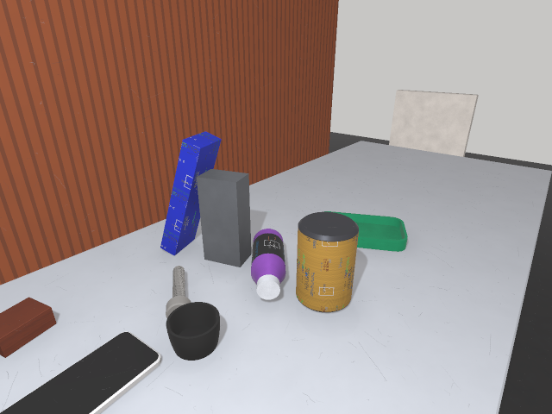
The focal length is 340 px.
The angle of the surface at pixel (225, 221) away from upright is 0°.
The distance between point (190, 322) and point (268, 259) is 126 millimeters.
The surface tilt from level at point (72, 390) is 0°.
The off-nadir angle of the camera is 66°.
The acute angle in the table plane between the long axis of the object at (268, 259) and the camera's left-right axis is 89°.
